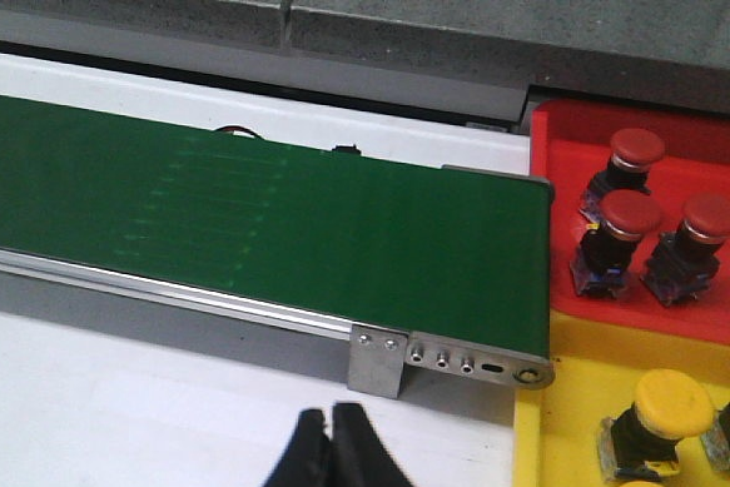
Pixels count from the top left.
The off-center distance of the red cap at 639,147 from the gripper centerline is nine inches to the right.
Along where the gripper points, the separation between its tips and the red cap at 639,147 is fourteen inches.
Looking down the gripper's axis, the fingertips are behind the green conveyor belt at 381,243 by eleven inches.
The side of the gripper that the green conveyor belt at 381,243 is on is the right.
